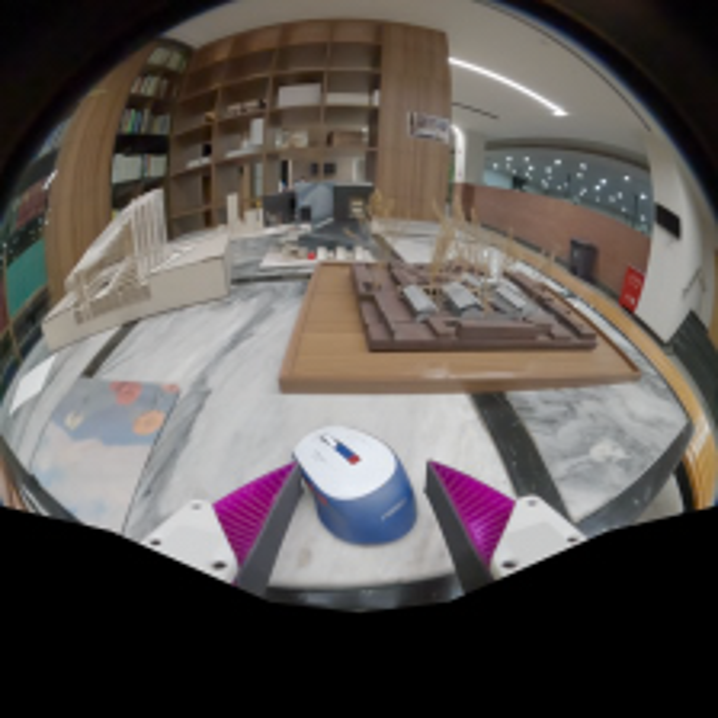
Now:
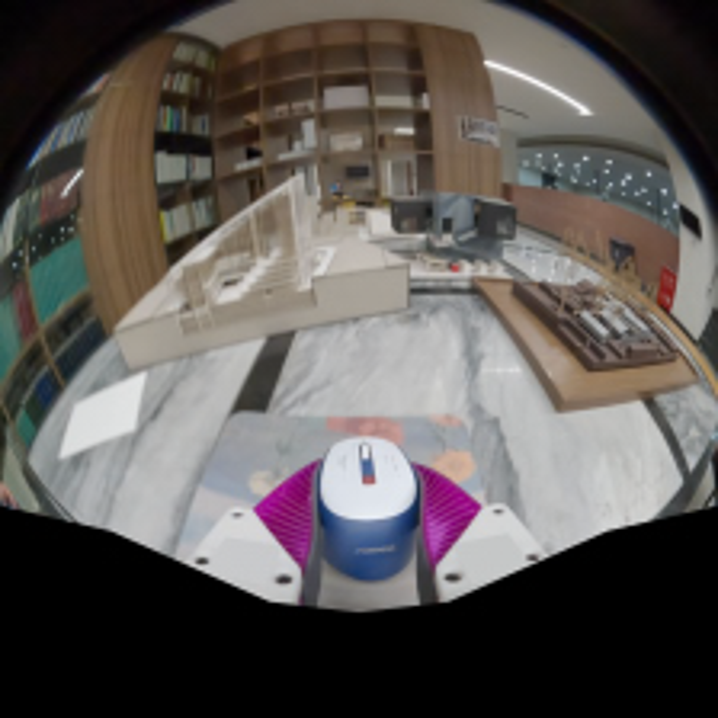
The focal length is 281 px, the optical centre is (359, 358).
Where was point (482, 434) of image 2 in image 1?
[187, 402]
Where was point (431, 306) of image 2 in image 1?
[252, 292]
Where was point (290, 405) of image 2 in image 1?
[103, 373]
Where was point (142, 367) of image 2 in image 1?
[56, 349]
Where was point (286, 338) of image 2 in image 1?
[132, 324]
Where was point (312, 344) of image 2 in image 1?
[142, 329]
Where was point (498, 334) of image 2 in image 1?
[290, 315]
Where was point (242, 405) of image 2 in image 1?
[84, 373]
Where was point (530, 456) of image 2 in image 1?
[211, 429]
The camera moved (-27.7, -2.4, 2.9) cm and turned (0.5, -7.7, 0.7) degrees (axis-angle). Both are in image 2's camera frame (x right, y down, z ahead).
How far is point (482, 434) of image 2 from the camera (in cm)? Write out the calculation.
Match in image 1: (187, 402)
Lens distortion: too large to triangulate
Depth by eye ≈ 25.9 cm
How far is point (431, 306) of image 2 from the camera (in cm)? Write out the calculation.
Match in image 1: (252, 292)
Lens distortion: too large to triangulate
Depth by eye ≈ 51.6 cm
